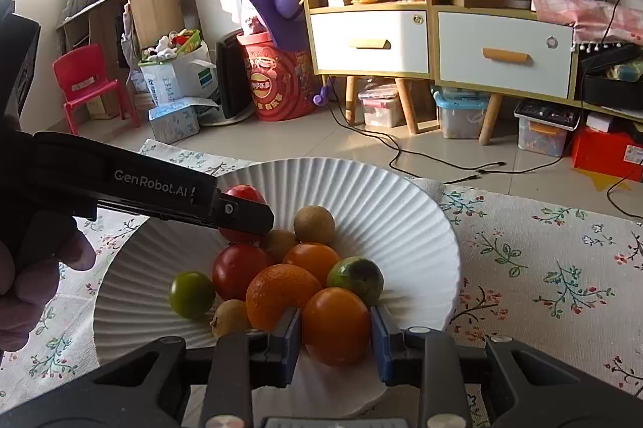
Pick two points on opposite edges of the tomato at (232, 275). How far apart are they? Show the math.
Physical size ≈ 3.4 cm
Endpoints: (218, 293), (255, 246)
Size in the image = √((255 - 218)² + (293 - 246)²) = 60 px
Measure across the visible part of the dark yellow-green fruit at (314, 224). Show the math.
Physical size ≈ 2.6 cm
Endpoints: (293, 222), (335, 226)
Size in the image = √((335 - 293)² + (226 - 222)²) = 42 px
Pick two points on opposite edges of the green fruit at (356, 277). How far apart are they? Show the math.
Physical size ≈ 2.6 cm
Endpoints: (333, 266), (382, 289)
Size in the image = √((382 - 333)² + (289 - 266)²) = 54 px
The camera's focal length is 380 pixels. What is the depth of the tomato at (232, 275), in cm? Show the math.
Depth = focal length · physical size / size in the image = 380 · 3.4 / 60 = 21.5 cm
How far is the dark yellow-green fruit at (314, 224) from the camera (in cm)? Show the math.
Depth = focal length · physical size / size in the image = 380 · 2.6 / 42 = 23.5 cm
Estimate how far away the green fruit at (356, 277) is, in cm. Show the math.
Depth = focal length · physical size / size in the image = 380 · 2.6 / 54 = 18.3 cm
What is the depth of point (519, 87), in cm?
85.5
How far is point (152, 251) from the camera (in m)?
0.233
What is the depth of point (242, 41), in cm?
119.6
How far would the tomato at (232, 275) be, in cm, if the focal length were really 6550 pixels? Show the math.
Depth = focal length · physical size / size in the image = 6550 · 3.4 / 60 = 371.2 cm
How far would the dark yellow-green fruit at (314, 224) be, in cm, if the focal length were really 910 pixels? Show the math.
Depth = focal length · physical size / size in the image = 910 · 2.6 / 42 = 56.3 cm
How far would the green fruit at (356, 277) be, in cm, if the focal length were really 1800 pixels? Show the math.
Depth = focal length · physical size / size in the image = 1800 · 2.6 / 54 = 86.7 cm
